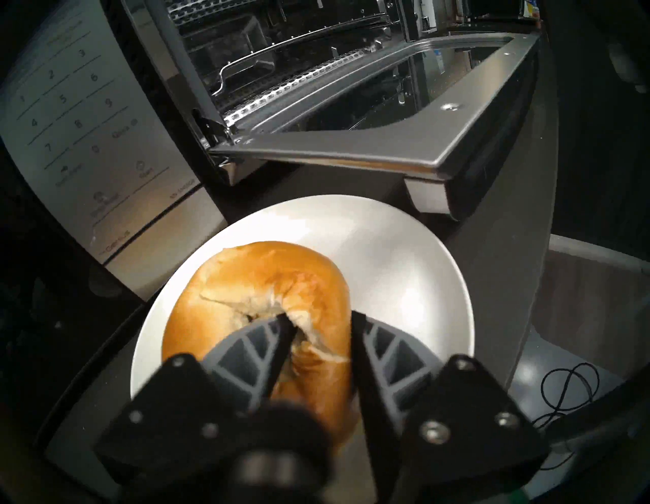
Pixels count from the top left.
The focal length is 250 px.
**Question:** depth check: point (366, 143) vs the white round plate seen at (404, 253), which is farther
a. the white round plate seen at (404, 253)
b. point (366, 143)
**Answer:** a

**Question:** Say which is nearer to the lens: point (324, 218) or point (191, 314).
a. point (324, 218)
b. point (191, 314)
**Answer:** b

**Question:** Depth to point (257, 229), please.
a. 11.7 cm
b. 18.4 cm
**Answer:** b

